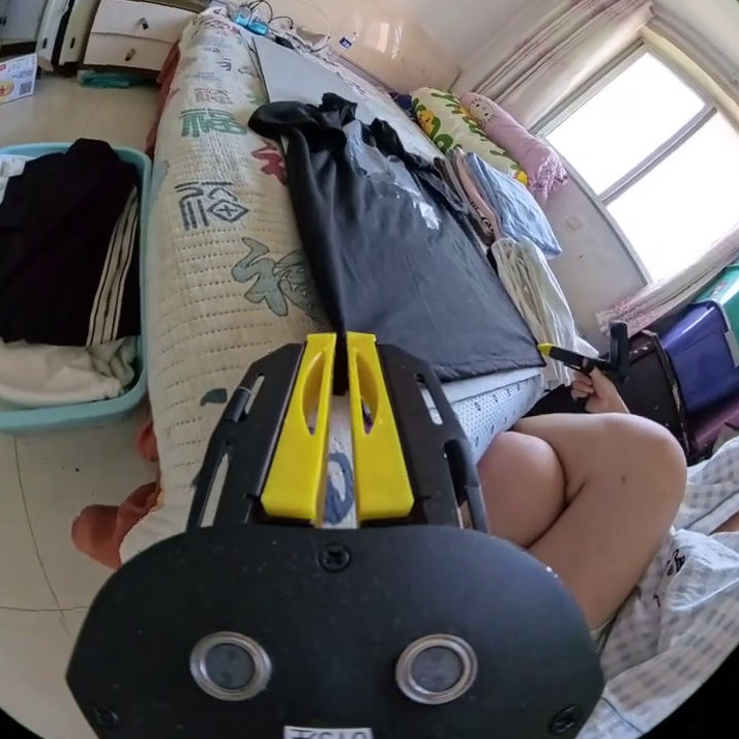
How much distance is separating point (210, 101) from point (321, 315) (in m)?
0.474

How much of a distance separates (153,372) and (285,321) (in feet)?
0.404

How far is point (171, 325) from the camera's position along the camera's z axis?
20.0cm

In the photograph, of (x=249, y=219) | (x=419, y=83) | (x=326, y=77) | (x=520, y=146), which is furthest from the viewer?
(x=419, y=83)

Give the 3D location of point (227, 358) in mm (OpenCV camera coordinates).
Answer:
(-106, -6, 200)

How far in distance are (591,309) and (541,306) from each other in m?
1.514

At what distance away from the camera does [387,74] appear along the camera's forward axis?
160.4 cm

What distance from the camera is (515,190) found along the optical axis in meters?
0.934

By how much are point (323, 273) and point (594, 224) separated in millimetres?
2331

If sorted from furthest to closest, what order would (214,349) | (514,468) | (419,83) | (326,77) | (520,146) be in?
1. (419,83)
2. (520,146)
3. (326,77)
4. (514,468)
5. (214,349)

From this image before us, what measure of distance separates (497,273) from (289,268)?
68.6 cm

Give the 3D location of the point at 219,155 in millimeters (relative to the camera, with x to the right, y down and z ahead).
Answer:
(-187, -266, 268)

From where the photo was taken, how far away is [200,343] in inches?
7.78

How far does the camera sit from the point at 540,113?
5.098 ft

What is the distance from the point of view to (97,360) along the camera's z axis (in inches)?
13.34

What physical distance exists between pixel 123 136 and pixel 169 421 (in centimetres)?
138.0

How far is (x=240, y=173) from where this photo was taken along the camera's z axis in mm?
275

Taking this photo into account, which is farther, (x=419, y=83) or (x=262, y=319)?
(x=419, y=83)

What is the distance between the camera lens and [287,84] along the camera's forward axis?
49.3 centimetres

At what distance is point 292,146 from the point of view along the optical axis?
0.326 meters

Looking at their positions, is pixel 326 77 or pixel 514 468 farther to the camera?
pixel 326 77

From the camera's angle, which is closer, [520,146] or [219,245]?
[219,245]

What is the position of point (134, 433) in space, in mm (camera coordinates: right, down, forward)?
(-371, 116, 365)
